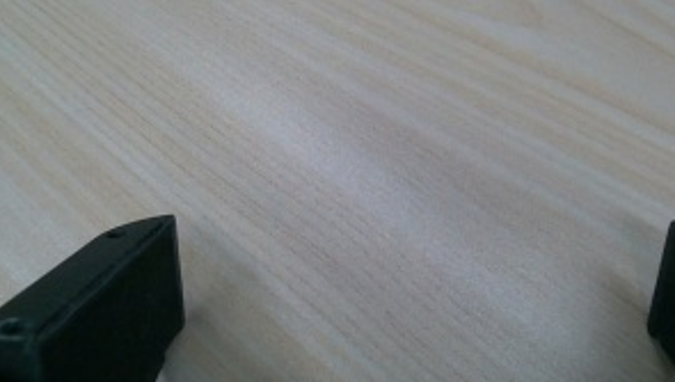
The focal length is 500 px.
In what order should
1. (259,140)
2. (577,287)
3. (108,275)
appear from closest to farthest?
(108,275) < (577,287) < (259,140)

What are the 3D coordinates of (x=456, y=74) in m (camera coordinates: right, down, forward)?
(0.031, -0.030, 0.126)

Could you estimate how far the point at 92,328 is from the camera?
0.207 ft

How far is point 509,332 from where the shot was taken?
0.095m

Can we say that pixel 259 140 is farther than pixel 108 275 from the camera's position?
Yes

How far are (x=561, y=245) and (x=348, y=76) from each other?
65 mm

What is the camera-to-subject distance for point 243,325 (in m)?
0.099

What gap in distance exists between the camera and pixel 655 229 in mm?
103

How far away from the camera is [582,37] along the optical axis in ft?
0.427

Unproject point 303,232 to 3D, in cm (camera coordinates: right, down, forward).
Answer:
(-0.7, 0.9, 10.7)

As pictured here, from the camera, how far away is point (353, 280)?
0.102m

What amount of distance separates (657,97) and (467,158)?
0.053 metres

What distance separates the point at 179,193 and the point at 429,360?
0.213ft

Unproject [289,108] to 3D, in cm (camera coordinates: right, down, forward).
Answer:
(-1.2, -2.0, 12.3)

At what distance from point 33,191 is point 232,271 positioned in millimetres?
52

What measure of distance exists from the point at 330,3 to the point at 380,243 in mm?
74

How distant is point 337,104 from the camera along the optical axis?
12.3 centimetres

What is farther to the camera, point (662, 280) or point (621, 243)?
point (621, 243)

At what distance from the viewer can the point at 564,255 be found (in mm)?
102

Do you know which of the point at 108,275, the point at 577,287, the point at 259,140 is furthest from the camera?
the point at 259,140

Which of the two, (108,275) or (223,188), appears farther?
(223,188)

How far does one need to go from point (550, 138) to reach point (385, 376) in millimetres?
67

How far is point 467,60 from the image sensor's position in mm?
128
